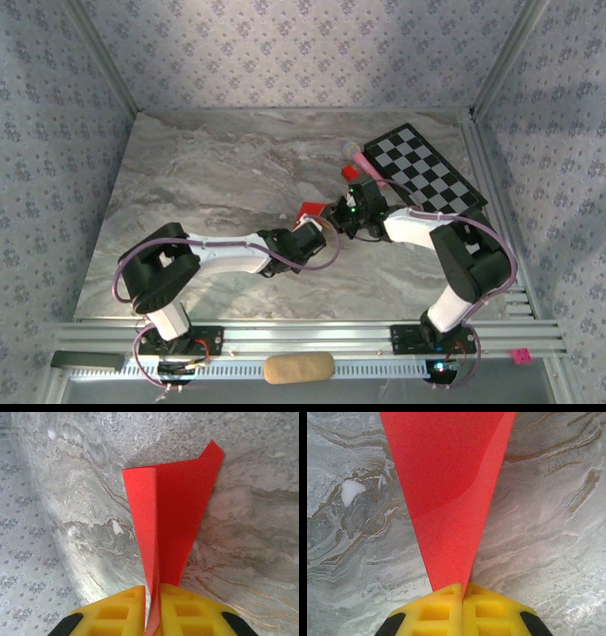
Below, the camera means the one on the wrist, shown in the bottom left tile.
* **finger alignment to the folded paper at <172, 514> (cm; use signs: + is right and down):** +1.3, -3.0
